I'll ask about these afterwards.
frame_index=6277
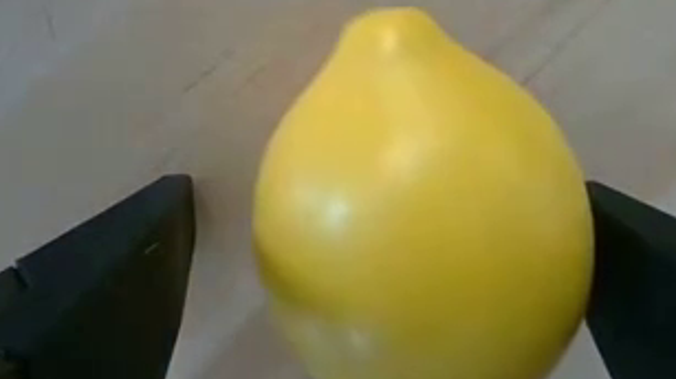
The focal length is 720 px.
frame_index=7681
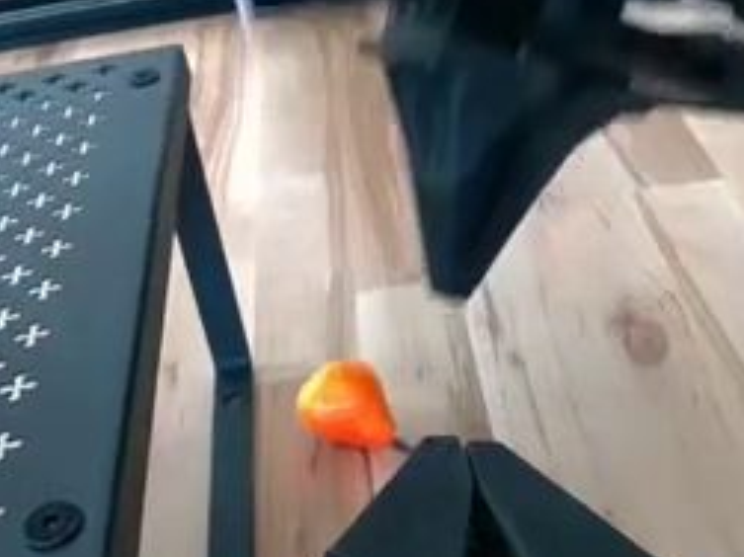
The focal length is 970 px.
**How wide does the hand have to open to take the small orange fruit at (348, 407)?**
about 3.3 centimeters

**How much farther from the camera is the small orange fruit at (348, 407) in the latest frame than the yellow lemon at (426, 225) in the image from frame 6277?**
25.7 centimeters

